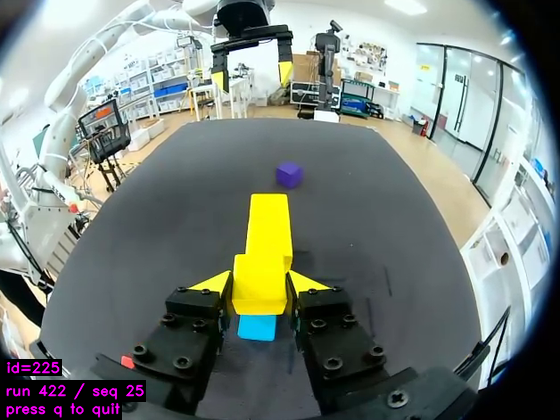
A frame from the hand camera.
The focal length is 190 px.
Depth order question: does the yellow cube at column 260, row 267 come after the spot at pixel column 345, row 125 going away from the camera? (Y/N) N
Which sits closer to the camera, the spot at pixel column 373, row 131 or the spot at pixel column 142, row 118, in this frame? Should be the spot at pixel column 373, row 131.
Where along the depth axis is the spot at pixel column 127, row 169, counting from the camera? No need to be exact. It's about 1729mm away.
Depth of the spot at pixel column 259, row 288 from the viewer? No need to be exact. Approximately 94mm.
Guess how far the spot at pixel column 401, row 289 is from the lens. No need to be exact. Maybe 178mm.
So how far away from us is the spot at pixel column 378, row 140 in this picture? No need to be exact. The camera is 485mm from the spot at pixel column 378, row 140.
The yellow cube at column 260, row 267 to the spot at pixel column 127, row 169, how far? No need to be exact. Roughly 2532mm.
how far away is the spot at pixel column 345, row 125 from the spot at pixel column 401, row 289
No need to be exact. That's roughly 535mm.
